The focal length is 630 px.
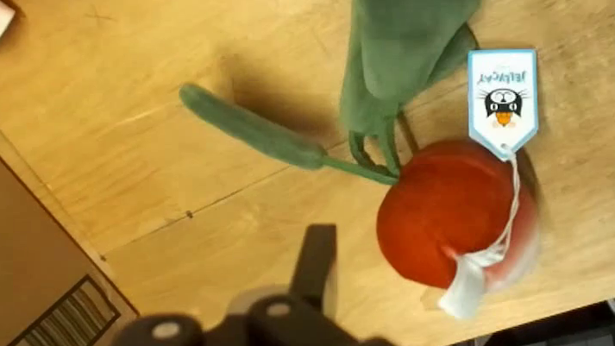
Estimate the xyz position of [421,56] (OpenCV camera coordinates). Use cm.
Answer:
(5.2, -5.3, 28.2)

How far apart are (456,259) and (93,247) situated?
0.930ft

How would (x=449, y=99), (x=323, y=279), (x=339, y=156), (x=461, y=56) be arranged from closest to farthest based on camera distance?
(x=323, y=279) < (x=461, y=56) < (x=449, y=99) < (x=339, y=156)

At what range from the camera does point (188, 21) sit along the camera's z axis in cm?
36.1

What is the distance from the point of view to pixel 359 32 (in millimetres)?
299

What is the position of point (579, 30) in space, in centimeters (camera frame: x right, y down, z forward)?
(13.0, -6.8, 28.9)

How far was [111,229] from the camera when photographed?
45.6 centimetres

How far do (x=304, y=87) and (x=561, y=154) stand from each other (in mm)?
144

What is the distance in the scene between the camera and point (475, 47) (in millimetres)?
304

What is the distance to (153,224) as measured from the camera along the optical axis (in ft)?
1.451

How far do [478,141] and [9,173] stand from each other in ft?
1.072

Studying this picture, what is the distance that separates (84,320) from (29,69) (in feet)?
0.551

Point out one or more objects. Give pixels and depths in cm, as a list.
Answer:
- turnip (446,209): 28.8 cm

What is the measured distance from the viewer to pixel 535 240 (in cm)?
31.3

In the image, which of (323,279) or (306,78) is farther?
(306,78)

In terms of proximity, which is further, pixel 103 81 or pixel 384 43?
pixel 103 81

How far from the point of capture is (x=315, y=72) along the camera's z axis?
0.348 meters

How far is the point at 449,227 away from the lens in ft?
0.944
